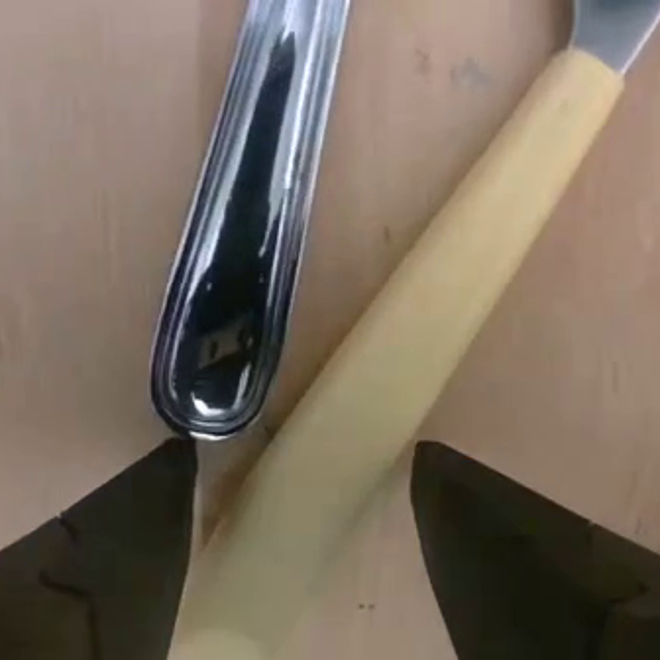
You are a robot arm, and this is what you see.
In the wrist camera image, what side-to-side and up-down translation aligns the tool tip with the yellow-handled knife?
Right: 0.4 inches / up: 0.8 inches.
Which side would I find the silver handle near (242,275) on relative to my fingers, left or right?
Left.
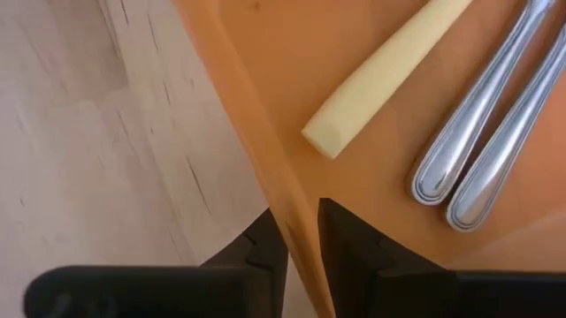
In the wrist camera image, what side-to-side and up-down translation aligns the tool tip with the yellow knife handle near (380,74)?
Right: 1.1 inches / up: 1.9 inches.
